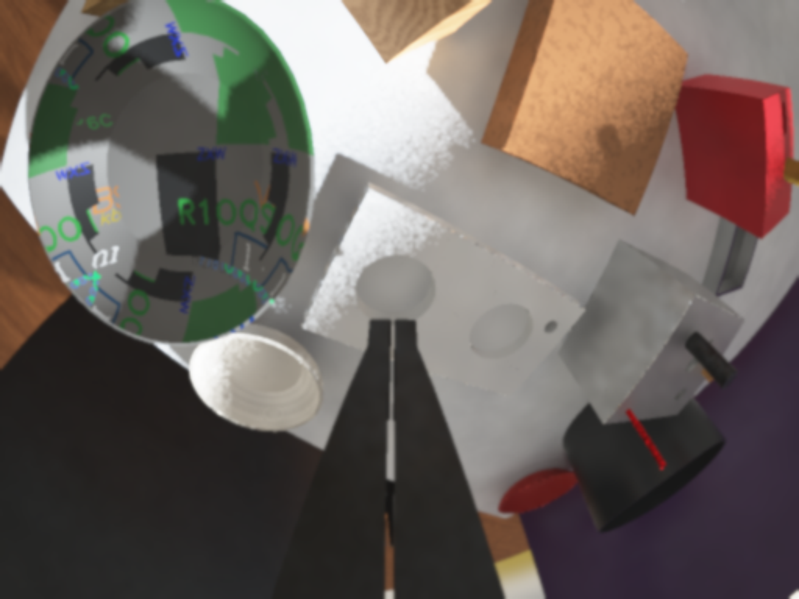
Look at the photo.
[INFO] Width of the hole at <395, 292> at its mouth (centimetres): 4.2 centimetres
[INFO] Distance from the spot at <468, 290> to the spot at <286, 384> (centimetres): 13.5 centimetres
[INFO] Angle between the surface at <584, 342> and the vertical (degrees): 0°
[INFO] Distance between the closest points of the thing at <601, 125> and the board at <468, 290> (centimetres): 4.4 centimetres
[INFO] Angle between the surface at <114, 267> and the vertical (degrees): 41°
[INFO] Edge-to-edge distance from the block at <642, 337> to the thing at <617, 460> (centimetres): 1.2 centimetres
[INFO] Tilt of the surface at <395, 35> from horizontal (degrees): 69°
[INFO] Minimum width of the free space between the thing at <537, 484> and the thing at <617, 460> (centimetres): 0.7 centimetres
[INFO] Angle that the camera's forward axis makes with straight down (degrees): 32°
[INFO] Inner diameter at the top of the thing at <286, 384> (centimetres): 8.0 centimetres
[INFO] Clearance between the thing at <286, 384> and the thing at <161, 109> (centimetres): 1.6 centimetres
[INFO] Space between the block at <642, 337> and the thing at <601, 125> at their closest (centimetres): 3.2 centimetres
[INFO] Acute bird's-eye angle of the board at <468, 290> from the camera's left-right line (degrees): 29°
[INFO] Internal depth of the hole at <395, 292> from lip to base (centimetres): 1.2 centimetres
